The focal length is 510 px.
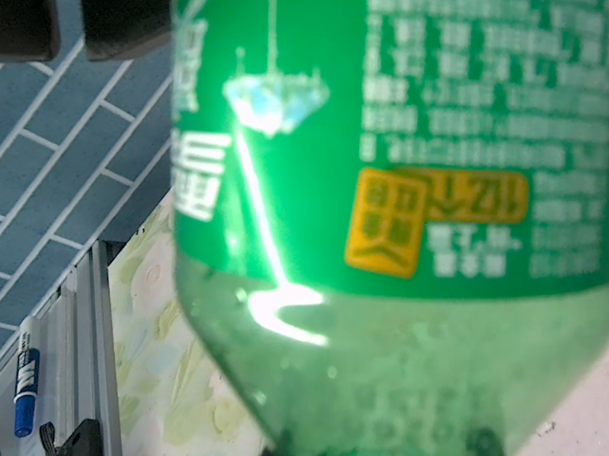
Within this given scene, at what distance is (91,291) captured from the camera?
58.7 centimetres

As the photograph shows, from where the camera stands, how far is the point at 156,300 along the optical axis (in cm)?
48.6

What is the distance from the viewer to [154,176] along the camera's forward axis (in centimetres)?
61.0

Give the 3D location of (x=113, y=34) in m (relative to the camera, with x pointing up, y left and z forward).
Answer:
(0.036, 0.037, 0.104)

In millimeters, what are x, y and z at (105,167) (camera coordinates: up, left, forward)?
(63, 208, 583)

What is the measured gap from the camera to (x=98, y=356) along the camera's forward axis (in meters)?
0.521

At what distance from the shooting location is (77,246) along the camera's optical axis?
0.629 metres

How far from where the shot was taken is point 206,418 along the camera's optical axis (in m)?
0.380

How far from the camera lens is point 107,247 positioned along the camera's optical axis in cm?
62.9

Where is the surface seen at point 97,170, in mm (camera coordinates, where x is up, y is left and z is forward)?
(60, 216, 581)

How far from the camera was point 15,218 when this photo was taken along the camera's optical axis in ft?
1.917

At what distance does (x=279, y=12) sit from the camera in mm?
52
